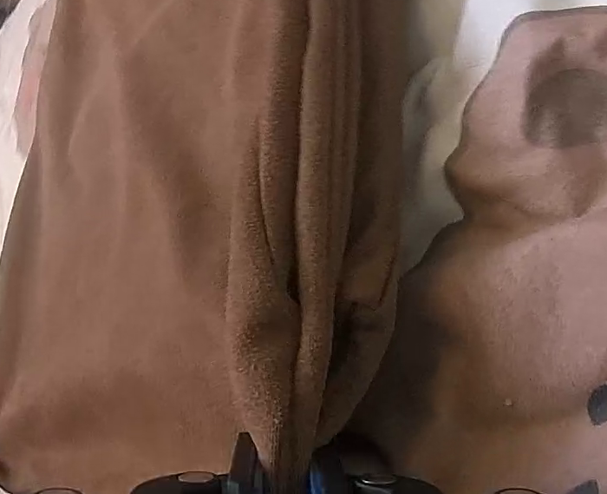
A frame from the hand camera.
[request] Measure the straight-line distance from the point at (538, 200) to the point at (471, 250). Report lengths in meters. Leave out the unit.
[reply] 0.022
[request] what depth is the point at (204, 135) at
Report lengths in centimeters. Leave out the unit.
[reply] 22.1
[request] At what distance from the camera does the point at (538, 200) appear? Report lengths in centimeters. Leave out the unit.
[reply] 15.8
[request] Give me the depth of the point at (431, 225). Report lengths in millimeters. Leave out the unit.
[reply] 182
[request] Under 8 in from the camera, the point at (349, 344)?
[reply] Yes.
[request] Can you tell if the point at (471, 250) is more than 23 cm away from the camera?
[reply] No.
